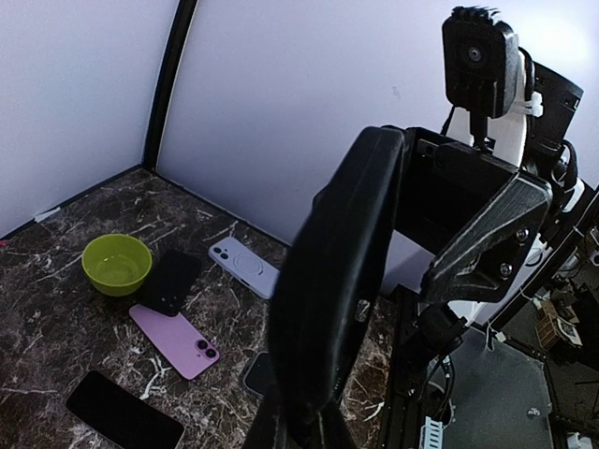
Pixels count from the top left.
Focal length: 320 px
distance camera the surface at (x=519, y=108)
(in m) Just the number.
0.163
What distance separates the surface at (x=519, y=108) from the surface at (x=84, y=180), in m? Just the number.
0.758
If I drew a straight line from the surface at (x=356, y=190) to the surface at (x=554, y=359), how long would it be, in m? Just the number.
3.340
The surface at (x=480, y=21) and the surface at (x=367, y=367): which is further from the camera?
surface at (x=367, y=367)
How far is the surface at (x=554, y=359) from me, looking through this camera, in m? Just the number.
2.061
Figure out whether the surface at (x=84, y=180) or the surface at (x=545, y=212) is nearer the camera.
surface at (x=545, y=212)
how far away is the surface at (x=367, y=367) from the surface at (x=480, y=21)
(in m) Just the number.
0.535
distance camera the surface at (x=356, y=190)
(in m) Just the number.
0.063
